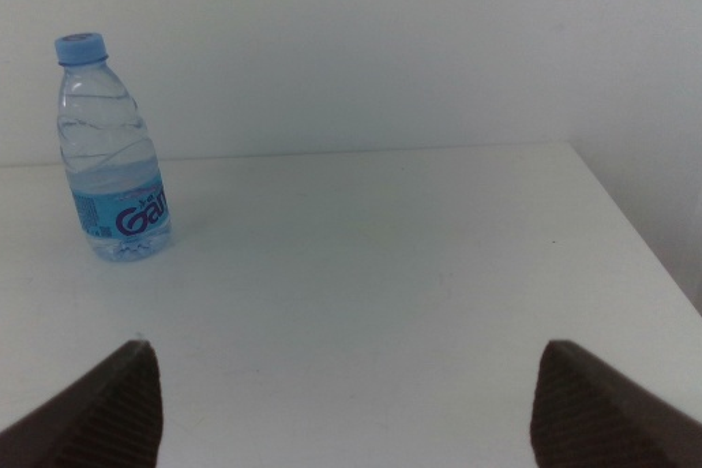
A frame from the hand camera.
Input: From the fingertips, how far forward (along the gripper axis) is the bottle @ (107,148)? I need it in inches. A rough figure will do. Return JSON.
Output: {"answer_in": 13}
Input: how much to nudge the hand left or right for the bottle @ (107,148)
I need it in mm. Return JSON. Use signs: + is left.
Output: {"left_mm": 156}
